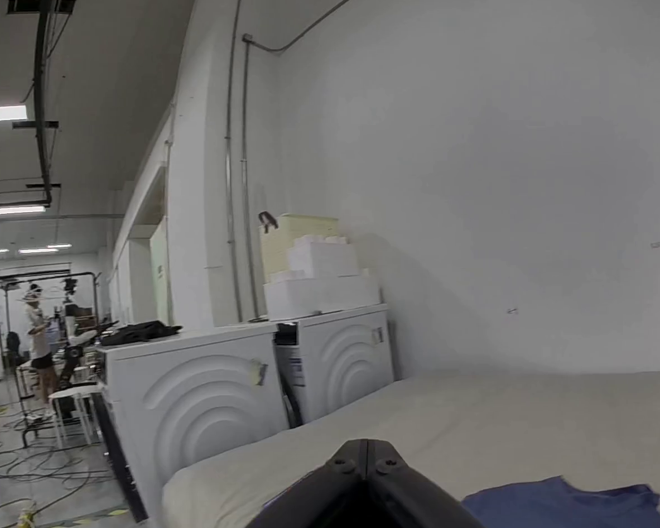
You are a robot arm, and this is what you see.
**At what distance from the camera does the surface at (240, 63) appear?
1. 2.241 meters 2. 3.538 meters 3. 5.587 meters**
1.

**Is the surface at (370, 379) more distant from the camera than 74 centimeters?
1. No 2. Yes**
2.

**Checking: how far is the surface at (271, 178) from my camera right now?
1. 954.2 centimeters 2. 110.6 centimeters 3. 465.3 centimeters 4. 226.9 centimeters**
4.

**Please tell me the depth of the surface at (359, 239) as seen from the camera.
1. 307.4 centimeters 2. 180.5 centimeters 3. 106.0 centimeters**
2.

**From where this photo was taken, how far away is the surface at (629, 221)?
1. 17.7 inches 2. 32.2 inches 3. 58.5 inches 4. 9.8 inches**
2.

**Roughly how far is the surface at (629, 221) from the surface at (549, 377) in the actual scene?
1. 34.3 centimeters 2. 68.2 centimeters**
2.

